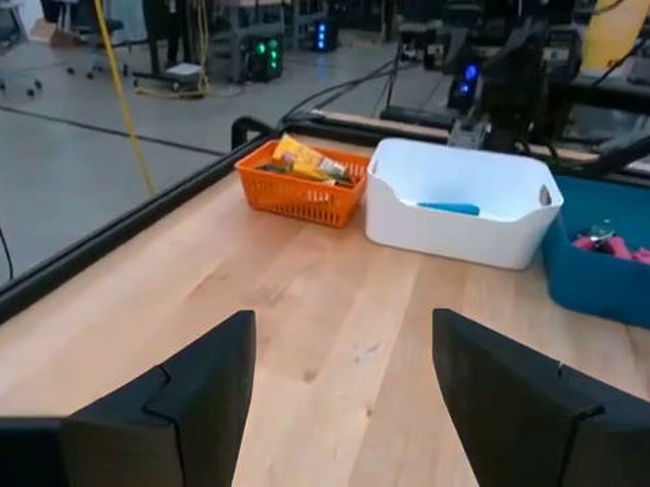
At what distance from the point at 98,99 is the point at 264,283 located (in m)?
4.31

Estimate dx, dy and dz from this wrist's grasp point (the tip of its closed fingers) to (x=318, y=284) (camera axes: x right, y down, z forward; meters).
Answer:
(-0.010, 0.019, 0.312)

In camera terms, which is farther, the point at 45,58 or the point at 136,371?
the point at 45,58

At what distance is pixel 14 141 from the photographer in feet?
9.68

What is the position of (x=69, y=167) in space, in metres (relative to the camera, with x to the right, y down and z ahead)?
(-1.598, -0.479, 2.646)

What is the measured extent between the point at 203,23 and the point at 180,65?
47.1cm

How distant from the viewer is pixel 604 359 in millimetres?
366

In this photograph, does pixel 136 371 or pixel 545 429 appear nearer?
pixel 545 429

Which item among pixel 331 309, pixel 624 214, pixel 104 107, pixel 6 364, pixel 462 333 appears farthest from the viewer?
pixel 104 107

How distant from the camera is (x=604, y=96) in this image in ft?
3.56

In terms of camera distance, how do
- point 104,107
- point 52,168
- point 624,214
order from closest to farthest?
point 624,214
point 52,168
point 104,107

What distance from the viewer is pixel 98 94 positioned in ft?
13.37

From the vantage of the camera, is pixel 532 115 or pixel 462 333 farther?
pixel 532 115

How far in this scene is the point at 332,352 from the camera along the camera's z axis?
34.7 cm

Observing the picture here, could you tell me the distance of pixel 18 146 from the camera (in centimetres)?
288.5

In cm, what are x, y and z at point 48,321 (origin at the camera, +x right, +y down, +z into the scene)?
(-23.0, 6.5, 34.9)

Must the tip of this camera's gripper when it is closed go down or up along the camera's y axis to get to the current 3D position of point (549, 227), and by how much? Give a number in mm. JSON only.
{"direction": "up", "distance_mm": 36}

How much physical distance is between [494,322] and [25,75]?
17.389 feet

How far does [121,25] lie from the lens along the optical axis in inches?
178.91

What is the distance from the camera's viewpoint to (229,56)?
15.109 feet

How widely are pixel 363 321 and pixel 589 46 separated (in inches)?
41.90

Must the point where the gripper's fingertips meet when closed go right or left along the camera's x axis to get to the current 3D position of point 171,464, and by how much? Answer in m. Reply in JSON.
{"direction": "left", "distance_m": 0.024}

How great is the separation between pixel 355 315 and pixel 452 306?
94mm

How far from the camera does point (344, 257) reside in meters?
0.47

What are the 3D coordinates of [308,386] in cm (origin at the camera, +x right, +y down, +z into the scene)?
(-1.3, 10.4, 31.6)

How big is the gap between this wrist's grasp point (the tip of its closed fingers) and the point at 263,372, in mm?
232

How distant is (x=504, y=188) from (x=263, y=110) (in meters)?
3.64
